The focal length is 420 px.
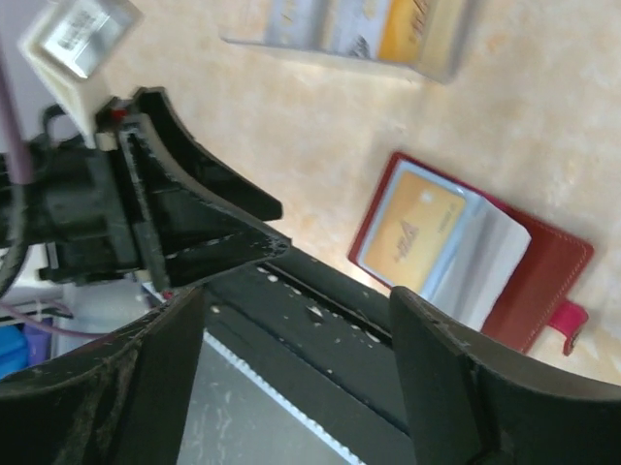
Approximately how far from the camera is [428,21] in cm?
29.3

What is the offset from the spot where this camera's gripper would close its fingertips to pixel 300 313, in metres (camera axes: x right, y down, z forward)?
(-0.005, 0.060, 0.272)

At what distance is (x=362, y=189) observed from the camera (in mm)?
366

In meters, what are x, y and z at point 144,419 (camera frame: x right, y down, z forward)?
(-0.036, 0.040, 0.089)

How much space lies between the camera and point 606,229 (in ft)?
0.845

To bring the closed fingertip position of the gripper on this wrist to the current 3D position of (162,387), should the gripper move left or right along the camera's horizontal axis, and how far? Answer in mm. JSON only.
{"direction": "left", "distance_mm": 31}

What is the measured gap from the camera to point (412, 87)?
12.98 inches

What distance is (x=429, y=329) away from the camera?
0.334 feet

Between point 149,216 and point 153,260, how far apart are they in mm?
25

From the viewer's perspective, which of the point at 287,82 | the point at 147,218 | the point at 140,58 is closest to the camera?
the point at 147,218

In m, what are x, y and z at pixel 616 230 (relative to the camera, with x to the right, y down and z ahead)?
(0.187, -0.001, 0.255)

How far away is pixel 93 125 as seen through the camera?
0.208 metres

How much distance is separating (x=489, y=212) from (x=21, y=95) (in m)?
0.700

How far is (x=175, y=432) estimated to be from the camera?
0.365 ft

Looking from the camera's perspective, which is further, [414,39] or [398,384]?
[398,384]

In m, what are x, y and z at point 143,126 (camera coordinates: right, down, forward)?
(-0.082, -0.052, 0.205)

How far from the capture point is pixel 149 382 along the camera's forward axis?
0.303ft

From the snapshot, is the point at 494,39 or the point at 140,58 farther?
the point at 140,58

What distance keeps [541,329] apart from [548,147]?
0.400 feet

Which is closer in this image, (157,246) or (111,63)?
(157,246)

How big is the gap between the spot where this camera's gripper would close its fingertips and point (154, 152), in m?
0.116

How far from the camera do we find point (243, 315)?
47.0cm

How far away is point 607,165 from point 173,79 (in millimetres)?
471

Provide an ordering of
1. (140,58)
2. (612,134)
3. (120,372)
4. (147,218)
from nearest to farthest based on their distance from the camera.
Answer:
(120,372)
(147,218)
(612,134)
(140,58)

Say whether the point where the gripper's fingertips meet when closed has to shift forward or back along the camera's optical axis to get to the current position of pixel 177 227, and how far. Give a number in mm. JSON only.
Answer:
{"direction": "forward", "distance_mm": 92}

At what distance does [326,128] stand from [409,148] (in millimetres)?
86

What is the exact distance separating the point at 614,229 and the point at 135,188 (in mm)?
281
